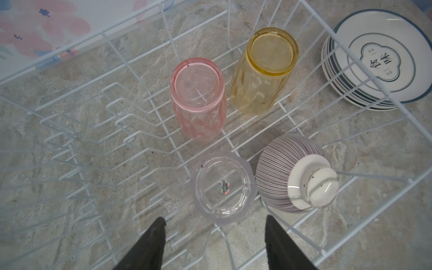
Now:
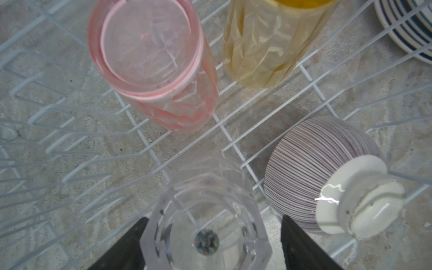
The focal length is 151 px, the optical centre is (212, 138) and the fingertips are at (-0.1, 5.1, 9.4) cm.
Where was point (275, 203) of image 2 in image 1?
[262, 188]
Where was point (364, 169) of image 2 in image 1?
[313, 161]
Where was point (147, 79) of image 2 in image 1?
[189, 101]
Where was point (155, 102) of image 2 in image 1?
[197, 113]
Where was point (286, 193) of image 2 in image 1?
[270, 178]
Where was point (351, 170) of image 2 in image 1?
[306, 161]
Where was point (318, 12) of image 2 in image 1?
[280, 77]
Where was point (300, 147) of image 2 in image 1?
[277, 149]
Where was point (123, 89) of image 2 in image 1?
[181, 104]
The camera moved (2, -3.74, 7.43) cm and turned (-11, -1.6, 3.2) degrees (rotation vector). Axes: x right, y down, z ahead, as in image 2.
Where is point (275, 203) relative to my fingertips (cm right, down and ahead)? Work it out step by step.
In image 1: (262, 188)
Lens distortion: small
Corrected for the turn = (262, 188) rotated by (11, 1.6, -3.2) degrees = (266, 155)
Parallax in y = 155 - 203 = -48 px
Pixels from centre = 155 - 138 = 17 px
Depth = (focal length · move down - pixels from centre · move ahead) / parallax = (151 · (-3.74) - 17 · 7.43) / (-48) = (-564.74 - 126.31) / (-48) = -691.05 / (-48) = 14.4 cm
Right of the camera ≈ 6.0 cm
Down from the camera ≈ 5.8 cm
From the fingertips = (right, down, depth) - fingertips = (6.0, 5.8, 14.4) - (-0.1, 5.1, 9.4) = (6.1, 0.7, 5.0) cm
Would the fingertips close on that exact spot? no
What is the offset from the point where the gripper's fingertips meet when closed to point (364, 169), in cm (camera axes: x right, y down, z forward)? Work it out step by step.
In image 1: (313, 161)
Lens distortion: small
Corrected for the turn = (313, 161) rotated by (11, 1.6, -3.2) degrees = (319, 126)
Parallax in x = 319 - 364 = -45 px
Pixels from centre = 319 - 212 = 107 px
Depth = (focal length · move right - pixels from centre · move ahead) / parallax = (151 · 2 - 107 · 7.43) / (-45) = (302 - 795.01) / (-45) = -493.01 / (-45) = 11.0 cm
Right of the camera ≈ 11.1 cm
Down from the camera ≈ 2.1 cm
From the fingertips = (right, down, depth) - fingertips = (11.1, 2.1, 11.0) - (-0.1, 5.1, 9.4) = (11.2, -3.0, 1.6) cm
Would the fingertips close on that exact spot? no
